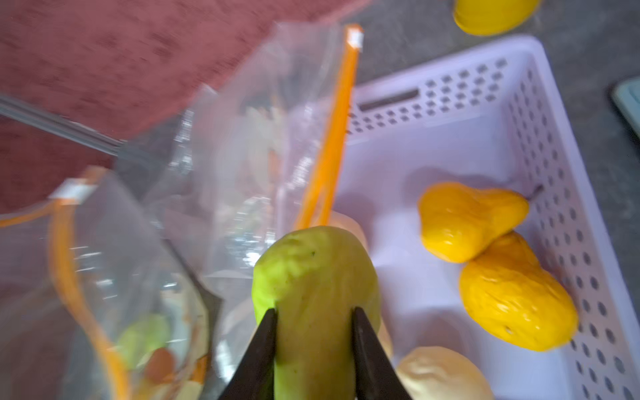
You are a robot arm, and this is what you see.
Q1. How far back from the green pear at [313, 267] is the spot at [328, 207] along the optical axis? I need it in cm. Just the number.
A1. 8.9

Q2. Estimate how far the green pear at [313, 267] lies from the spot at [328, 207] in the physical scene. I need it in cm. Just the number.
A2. 9.1

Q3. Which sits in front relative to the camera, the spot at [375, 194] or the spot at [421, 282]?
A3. spot at [421, 282]

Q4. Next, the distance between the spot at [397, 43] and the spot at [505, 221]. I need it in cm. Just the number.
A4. 29.7

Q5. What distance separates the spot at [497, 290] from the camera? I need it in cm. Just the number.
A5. 17.6

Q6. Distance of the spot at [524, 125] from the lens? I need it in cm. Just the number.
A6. 22.1

